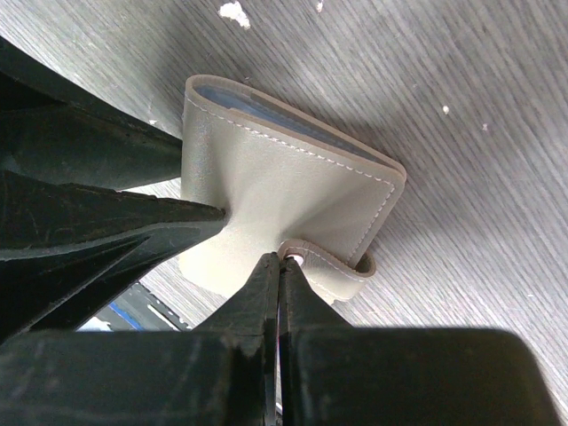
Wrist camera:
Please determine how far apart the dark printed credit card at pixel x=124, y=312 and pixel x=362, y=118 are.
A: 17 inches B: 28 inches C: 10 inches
C
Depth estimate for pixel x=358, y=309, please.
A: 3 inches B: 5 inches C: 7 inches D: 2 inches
C
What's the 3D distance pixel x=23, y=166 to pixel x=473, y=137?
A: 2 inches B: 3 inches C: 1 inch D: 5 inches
D
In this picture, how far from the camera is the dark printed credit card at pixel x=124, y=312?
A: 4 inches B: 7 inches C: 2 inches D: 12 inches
D
